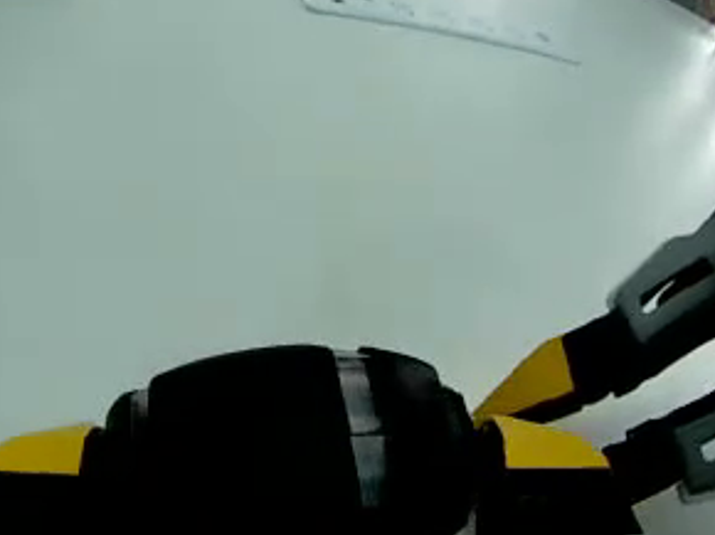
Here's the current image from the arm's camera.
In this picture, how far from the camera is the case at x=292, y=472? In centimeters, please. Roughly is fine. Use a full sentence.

The estimated depth of the case at x=292, y=472 from the camera is 8 cm.

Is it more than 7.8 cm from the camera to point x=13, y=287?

Yes

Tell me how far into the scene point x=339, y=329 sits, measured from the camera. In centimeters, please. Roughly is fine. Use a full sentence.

The distance between the camera and point x=339, y=329 comes out to 21 cm.

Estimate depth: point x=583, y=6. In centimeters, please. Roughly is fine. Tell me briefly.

The photo places point x=583, y=6 at a depth of 68 cm.

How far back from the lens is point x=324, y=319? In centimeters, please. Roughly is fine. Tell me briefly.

The range from the camera to point x=324, y=319 is 21 cm.

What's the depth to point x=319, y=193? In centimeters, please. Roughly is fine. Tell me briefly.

The distance between the lens and point x=319, y=193 is 25 cm.

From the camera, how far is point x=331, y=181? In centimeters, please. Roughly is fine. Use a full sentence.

The estimated depth of point x=331, y=181 from the camera is 26 cm.

